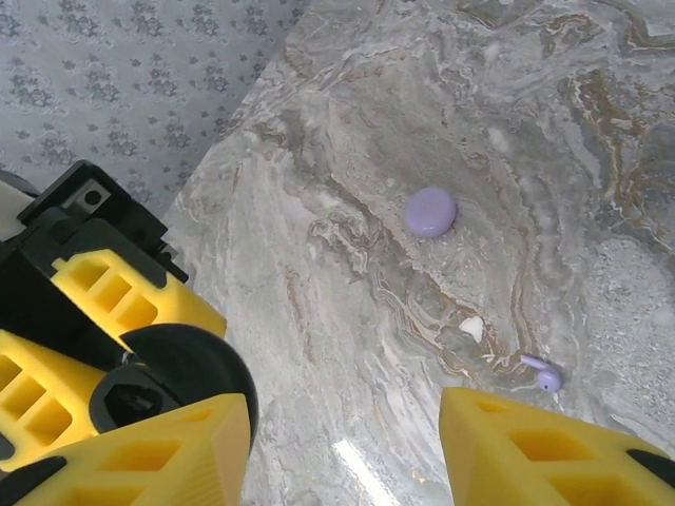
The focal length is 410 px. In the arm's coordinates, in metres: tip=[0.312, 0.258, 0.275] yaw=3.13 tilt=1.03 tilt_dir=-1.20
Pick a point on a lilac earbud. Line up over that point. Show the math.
Lilac earbud: pixel (543, 374)
Where the gripper would land: (539, 443)
Error right in the image ≈ 0.015 m
Error up in the image ≈ 0.043 m
Image right, in the arm's axes = (cos(yaw), sin(yaw)) = (cos(3.13), sin(3.13)) = (-1.000, 0.012)
Image up, in the arm's axes = (-sin(yaw), cos(yaw)) = (-0.012, -1.000)
Move = error right × image right + error up × image up = 0.015 × (-1.000, 0.012) + 0.043 × (-0.012, -1.000) = (-0.016, -0.043) m
New position = tip + move = (0.312, 0.258) + (-0.016, -0.043) = (0.296, 0.215) m
Length of the move = √((-0.016)² + (-0.043)²) = 0.046 m
Lined up already (within 0.02 m)? 0.046 ≥ 0.02, so no
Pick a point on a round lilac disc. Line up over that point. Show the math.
Round lilac disc: pixel (430, 210)
Where the gripper would land: (539, 443)
Error right in the image ≈ -0.045 m
Error up in the image ≈ 0.197 m
Image right, in the arm's axes = (cos(yaw), sin(yaw)) = (cos(3.13), sin(3.13)) = (-1.000, 0.012)
Image up, in the arm's axes = (-sin(yaw), cos(yaw)) = (-0.012, -1.000)
Move = error right × image right + error up × image up = -0.045 × (-1.000, 0.012) + 0.197 × (-0.012, -1.000) = (0.043, -0.198) m
New position = tip + move = (0.312, 0.258) + (0.043, -0.198) = (0.355, 0.060) m
Length of the move = √(0.043² + (-0.198)²) = 0.203 m
Lined up already (within 0.02 m)? 0.203 ≥ 0.02, so no
